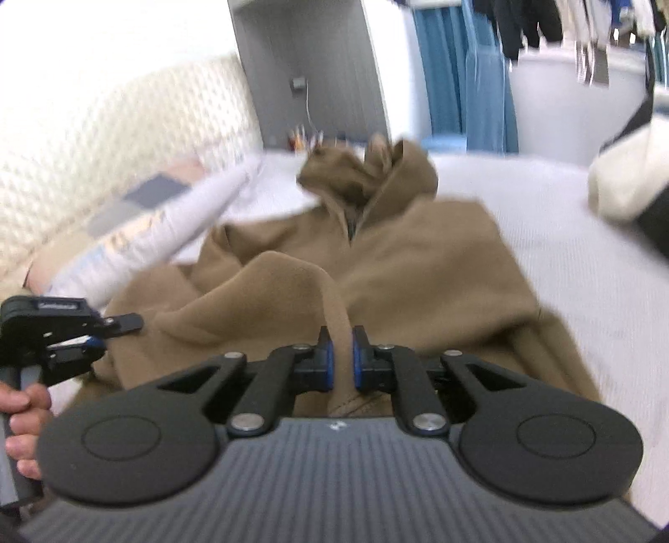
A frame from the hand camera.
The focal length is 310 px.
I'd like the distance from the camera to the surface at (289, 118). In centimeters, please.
150.8 centimeters, roughly.
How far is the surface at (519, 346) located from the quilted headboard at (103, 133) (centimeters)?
Somewhere around 117.4 centimeters.
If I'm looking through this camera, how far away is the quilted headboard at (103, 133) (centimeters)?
The quilted headboard at (103, 133) sits about 73.4 centimeters away.
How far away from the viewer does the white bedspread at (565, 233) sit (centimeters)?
That's 38.8 centimeters.
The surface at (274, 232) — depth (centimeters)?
That's 55.9 centimeters.
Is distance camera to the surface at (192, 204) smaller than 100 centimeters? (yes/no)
Yes
